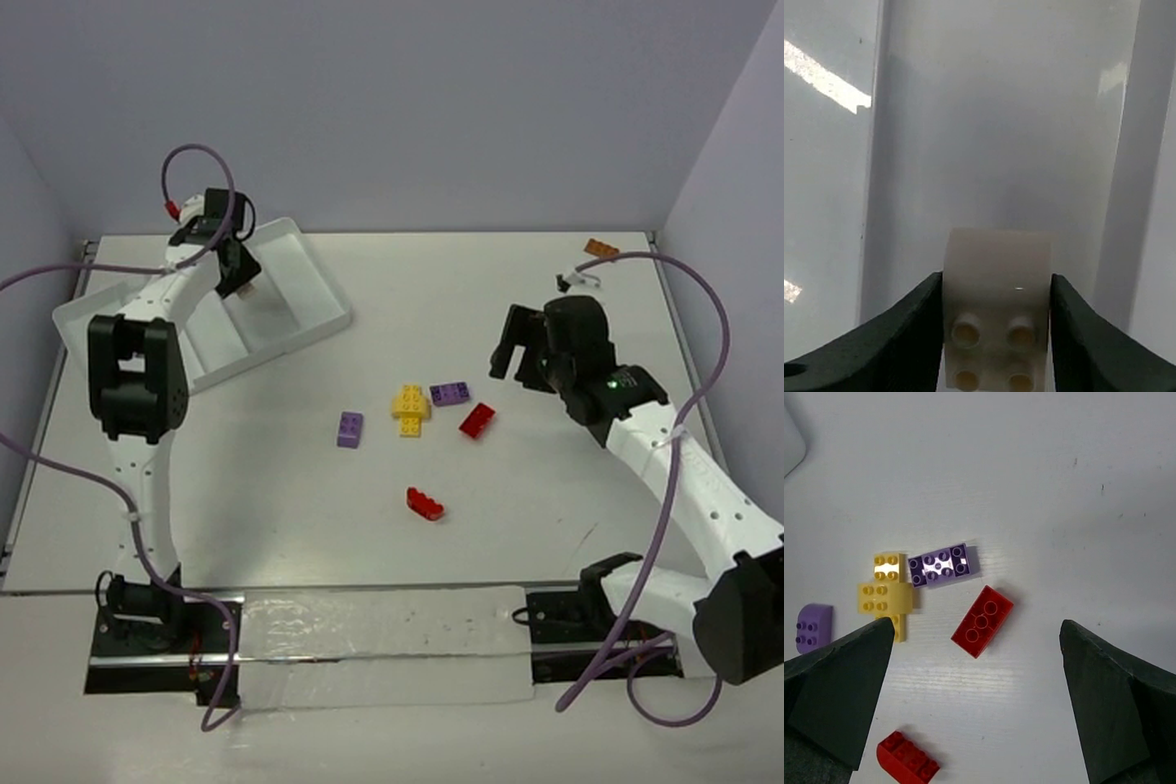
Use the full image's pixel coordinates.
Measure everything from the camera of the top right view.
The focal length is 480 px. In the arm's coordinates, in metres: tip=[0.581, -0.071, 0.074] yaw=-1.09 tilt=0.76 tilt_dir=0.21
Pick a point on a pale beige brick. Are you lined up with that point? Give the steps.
Pale beige brick: pixel (996, 314)
Spot straight below the gripper: (997, 281)
Gap right in the image ≈ -0.003 m
Gap up in the image ≈ -0.004 m
Image right, in the arm's axes = (cos(yaw), sin(yaw)) = (cos(-1.09), sin(-1.09)) = (0.462, -0.887)
Image up, in the arm's axes = (-sin(yaw), cos(yaw)) = (0.887, 0.462)
Move = gap right * image right + gap up * image up = -0.003 * (0.462, -0.887) + (-0.004) * (0.887, 0.462) = (-0.005, 0.001) m
Goal = tip + move = (0.581, -0.071) + (-0.005, 0.001) = (0.576, -0.070) m
Length of the move = sqrt((-0.005)^2 + 0.001^2) = 0.005 m
Lined up (within 0.02 m)? 0.005 < 0.02, so yes
